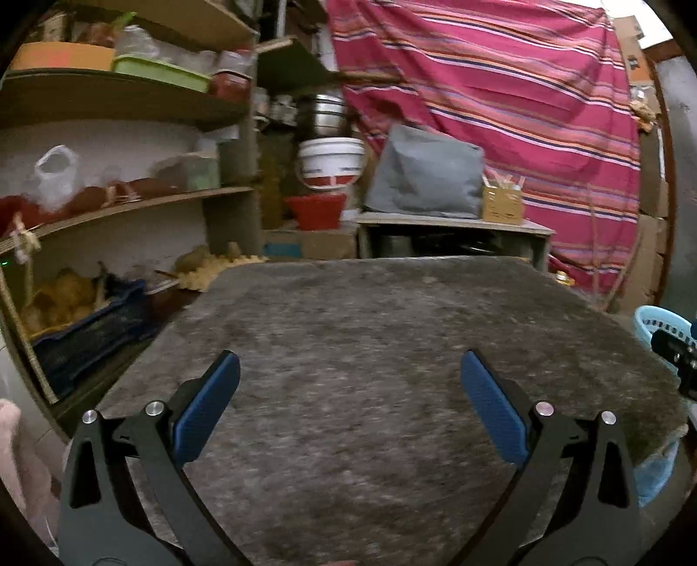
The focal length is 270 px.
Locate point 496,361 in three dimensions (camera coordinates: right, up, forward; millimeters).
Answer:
(166, -94, 260)

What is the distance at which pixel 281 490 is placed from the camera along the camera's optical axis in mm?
141

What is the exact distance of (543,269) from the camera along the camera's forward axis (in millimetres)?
854

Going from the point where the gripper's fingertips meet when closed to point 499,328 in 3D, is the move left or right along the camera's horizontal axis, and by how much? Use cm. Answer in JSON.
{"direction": "right", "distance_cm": 20.5}

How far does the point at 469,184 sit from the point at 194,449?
106.7 cm

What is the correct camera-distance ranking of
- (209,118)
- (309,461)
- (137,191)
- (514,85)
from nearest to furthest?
1. (309,461)
2. (137,191)
3. (209,118)
4. (514,85)

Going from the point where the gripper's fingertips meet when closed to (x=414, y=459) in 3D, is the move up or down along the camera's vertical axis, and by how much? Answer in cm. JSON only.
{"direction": "down", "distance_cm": 10.1}

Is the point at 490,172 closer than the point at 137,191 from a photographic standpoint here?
No

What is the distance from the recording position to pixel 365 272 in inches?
21.50

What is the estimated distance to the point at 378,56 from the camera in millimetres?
1033

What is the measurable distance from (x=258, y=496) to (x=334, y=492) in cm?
5.4

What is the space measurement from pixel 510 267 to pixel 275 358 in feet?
1.749

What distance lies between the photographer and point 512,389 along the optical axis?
7.4 cm

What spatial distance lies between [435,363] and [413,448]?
116 millimetres

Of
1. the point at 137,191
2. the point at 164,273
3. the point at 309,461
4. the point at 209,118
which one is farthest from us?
the point at 209,118

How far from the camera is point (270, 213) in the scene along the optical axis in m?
1.061

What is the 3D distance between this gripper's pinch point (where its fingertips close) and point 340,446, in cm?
11.1

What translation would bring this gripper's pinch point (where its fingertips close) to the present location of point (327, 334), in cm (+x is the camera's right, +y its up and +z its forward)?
(-2.7, -3.9, 21.4)

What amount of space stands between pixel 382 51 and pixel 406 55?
12.2 centimetres

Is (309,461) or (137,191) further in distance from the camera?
(137,191)

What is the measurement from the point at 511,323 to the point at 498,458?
0.230 m

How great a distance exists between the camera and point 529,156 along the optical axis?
1033 millimetres

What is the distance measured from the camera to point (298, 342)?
328 millimetres

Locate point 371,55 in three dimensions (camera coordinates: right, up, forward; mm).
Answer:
(120, 1156, 1047)

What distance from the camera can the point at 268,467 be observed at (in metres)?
0.160

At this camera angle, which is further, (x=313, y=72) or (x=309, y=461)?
(x=313, y=72)

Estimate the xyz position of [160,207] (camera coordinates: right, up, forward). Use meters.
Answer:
(-0.648, 0.242, 0.739)
